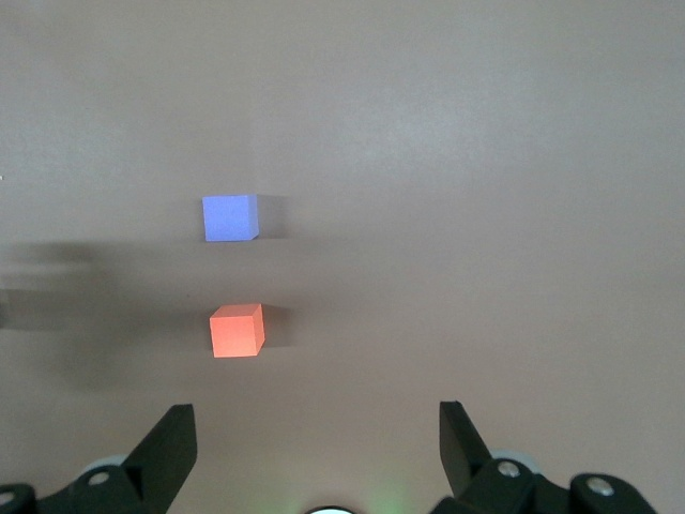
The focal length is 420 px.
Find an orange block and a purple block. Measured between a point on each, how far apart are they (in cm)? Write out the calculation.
Orange block: pixel (237, 330), depth: about 58.1 cm
Purple block: pixel (230, 216), depth: about 55.2 cm
Gap across the image: about 15.6 cm
Depth gap = 58.1 - 55.2 = 2.9 cm
Straight-line distance = sqrt(gap across the image^2 + depth gap^2) = sqrt(15.6^2 + 2.9^2) = 15.9 cm
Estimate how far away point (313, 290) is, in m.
0.631
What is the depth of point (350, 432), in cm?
67.6
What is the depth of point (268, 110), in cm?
58.0
